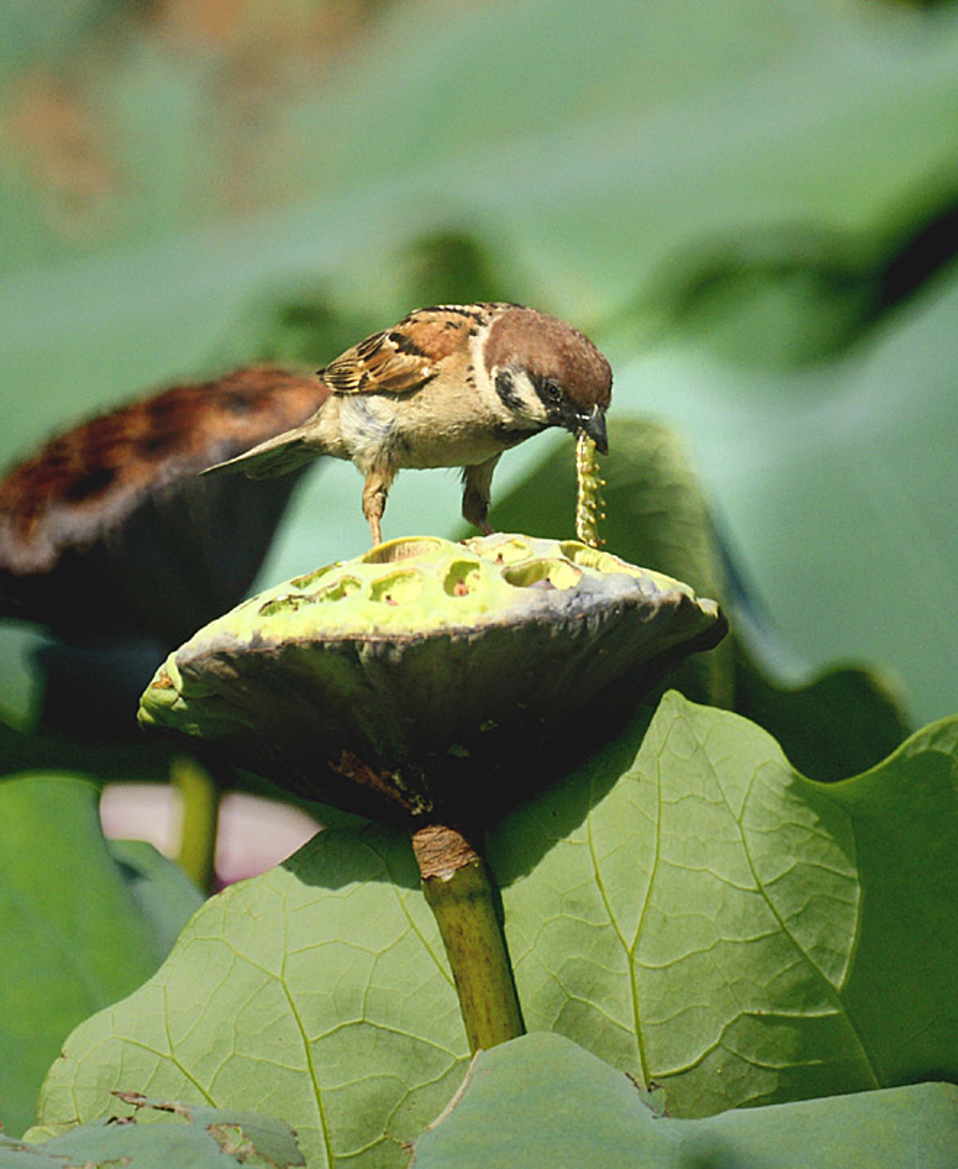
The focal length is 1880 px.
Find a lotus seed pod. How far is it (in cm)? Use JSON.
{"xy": [430, 671], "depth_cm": 46.1}
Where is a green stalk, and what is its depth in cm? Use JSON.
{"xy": [469, 935], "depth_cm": 48.4}
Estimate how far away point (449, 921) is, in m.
0.486
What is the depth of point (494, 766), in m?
0.487
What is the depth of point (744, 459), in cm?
67.2
